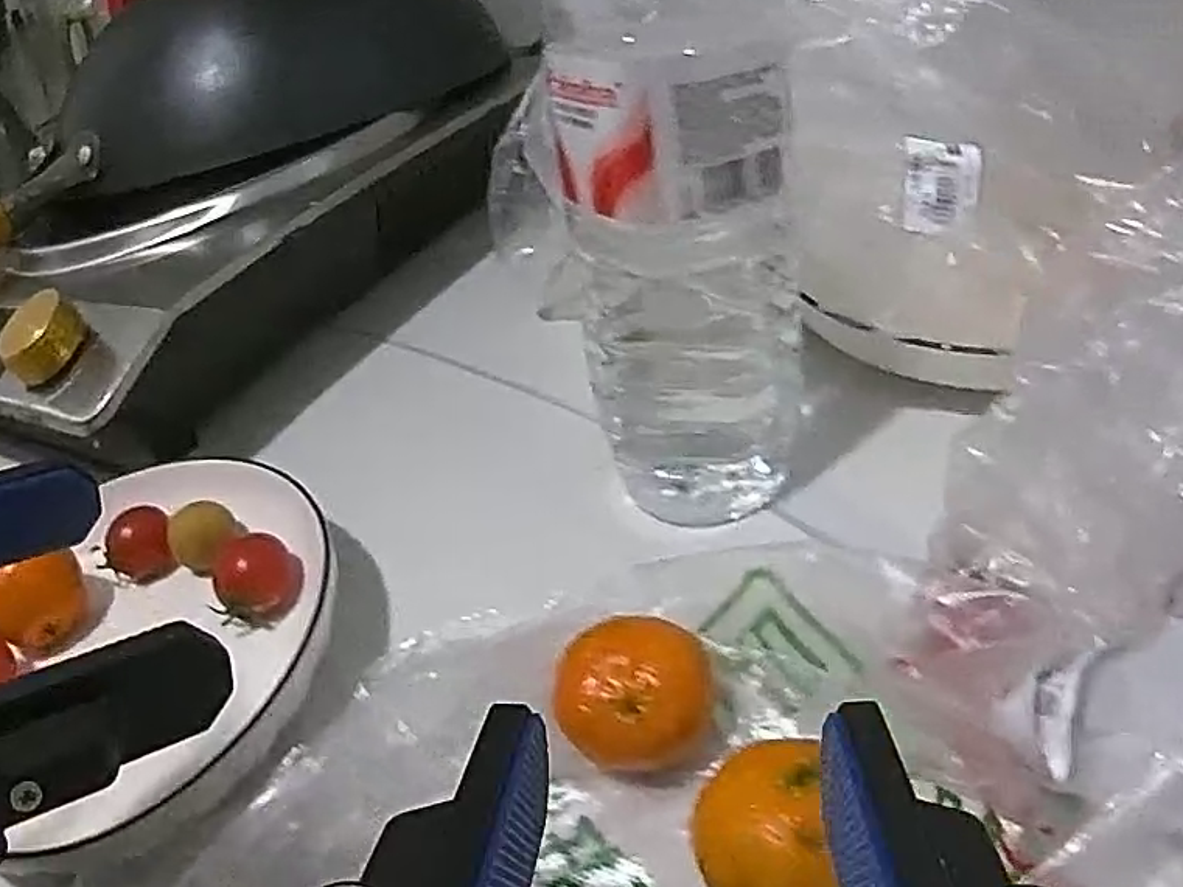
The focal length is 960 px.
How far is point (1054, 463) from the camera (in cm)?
21.0
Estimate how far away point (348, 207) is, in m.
0.433
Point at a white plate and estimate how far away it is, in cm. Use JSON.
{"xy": [241, 740], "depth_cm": 22.4}
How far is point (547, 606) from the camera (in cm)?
29.8
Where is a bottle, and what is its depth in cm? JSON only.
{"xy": [664, 73], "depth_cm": 22.6}
